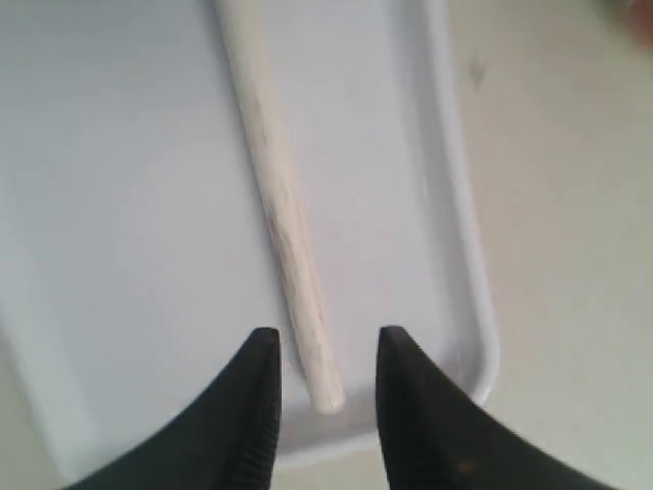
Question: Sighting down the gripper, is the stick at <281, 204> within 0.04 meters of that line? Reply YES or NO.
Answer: YES.

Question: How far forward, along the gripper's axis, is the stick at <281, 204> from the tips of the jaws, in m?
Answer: Estimated 0.094 meters.

